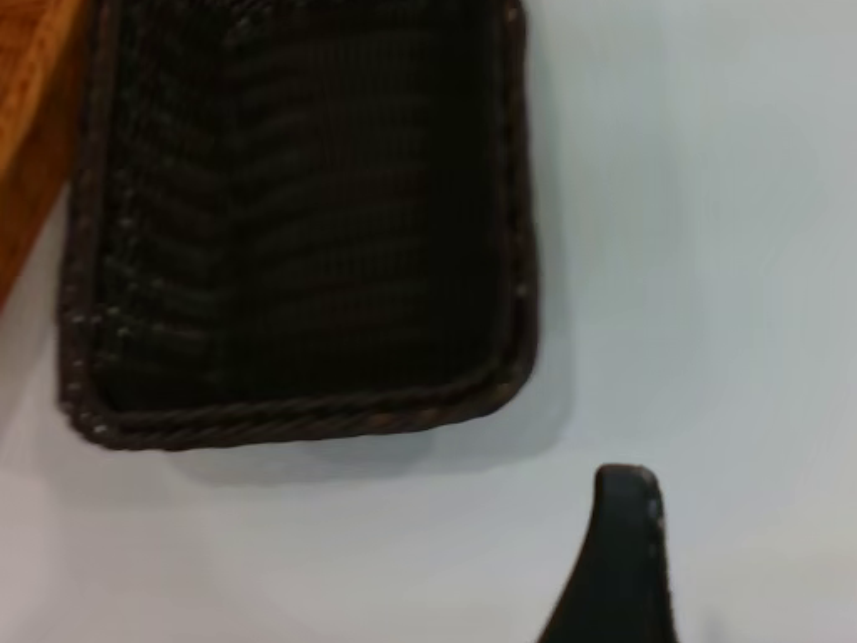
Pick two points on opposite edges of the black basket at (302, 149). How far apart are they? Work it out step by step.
Physical size ≈ 20.6 cm
Opposite edges: (77, 152), (527, 143)
Size in pixels = √((527 − 77)² + (152 − 143)²) = 450 px
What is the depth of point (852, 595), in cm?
42.5
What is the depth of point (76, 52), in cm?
52.4
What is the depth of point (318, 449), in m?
0.466
